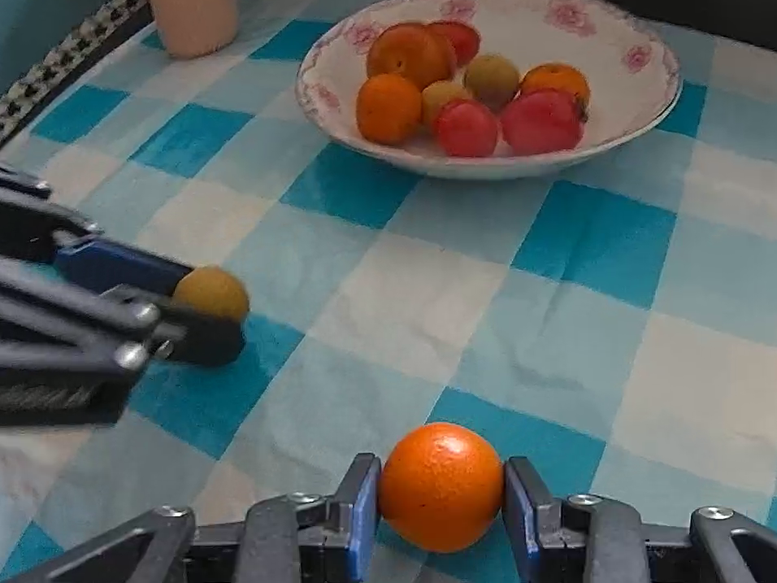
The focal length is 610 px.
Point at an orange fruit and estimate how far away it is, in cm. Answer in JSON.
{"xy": [442, 478], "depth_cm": 13.0}
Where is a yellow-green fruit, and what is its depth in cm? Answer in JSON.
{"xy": [212, 291], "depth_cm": 18.8}
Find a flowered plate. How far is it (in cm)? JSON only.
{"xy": [527, 23], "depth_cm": 32.0}
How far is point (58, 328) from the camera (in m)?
0.119
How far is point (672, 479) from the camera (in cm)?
17.4
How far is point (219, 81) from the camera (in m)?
0.341
